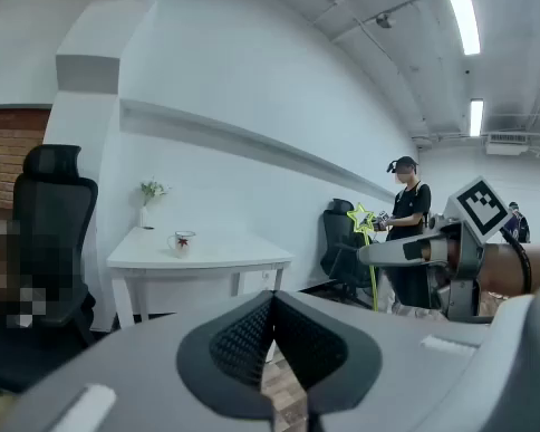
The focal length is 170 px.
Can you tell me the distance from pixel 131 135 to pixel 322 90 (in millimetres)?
1643

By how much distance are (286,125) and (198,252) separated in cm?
107.1

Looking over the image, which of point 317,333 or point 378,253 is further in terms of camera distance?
point 378,253

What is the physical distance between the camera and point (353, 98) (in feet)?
5.350

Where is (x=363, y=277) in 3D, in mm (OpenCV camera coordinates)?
(840, 563, 1371)

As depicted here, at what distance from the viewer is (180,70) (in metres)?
0.732

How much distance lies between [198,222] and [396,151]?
10.868 feet

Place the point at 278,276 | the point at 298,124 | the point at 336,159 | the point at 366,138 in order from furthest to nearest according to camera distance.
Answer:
the point at 366,138 > the point at 336,159 > the point at 298,124 > the point at 278,276

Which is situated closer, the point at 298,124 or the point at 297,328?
the point at 297,328

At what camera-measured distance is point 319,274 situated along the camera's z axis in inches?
72.92

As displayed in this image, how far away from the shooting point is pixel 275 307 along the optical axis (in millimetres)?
98

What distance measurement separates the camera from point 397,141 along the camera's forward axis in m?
2.498

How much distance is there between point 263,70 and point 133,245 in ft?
4.545

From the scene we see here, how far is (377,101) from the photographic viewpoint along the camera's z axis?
1.995 m

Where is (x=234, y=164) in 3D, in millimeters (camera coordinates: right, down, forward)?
(-254, -369, 1165)

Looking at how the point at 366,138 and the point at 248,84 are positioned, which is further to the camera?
the point at 366,138

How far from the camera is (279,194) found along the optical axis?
1407 mm

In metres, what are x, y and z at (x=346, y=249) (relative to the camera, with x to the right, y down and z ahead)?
(0.697, 0.311, 1.450)

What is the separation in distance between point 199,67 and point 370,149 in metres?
2.103

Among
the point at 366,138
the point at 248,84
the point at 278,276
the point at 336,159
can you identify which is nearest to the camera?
the point at 278,276

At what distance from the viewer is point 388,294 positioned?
1.150 metres

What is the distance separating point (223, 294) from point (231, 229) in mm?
546

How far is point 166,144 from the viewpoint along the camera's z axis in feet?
2.974
